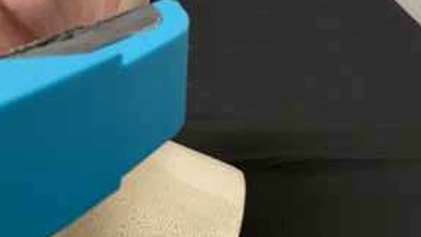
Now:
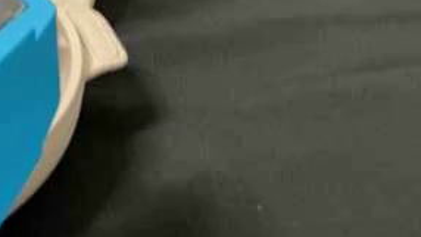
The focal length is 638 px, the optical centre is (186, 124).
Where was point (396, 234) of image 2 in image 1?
out of view
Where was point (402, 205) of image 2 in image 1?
out of view
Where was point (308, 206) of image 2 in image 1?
out of view
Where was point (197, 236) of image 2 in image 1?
out of view
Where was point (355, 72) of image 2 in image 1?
out of view
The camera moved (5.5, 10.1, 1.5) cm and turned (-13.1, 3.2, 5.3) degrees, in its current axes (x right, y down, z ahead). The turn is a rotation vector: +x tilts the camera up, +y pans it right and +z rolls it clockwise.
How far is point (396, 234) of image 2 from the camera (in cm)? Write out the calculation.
Match in image 1: out of view, so can't triangulate
Depth by eye: about 26.6 cm
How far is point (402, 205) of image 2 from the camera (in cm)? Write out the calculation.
Match in image 1: out of view, so can't triangulate
Depth by eye: about 27.8 cm
